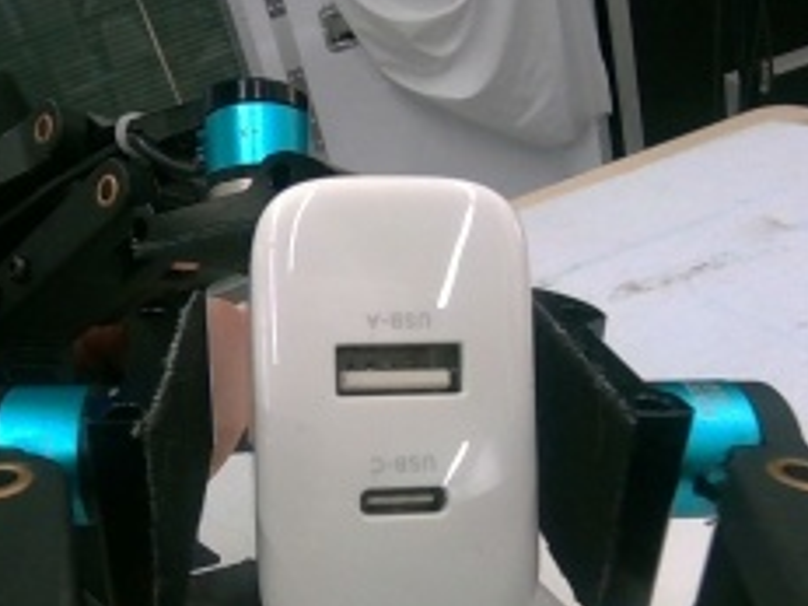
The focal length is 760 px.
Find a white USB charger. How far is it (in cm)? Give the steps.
Position in the image: (390, 408)
Opposite edges: (256, 425), (532, 416)
Span in pixels = sqrt((532 - 256)^2 + (425 - 416)^2) = 276 px
Physical span ≈ 3.4 cm
Depth = focal length * physical span / span in pixels = 760 * 3.4 / 276 = 9.4 cm
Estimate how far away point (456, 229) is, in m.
0.096
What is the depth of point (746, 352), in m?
0.346
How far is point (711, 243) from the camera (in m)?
0.447
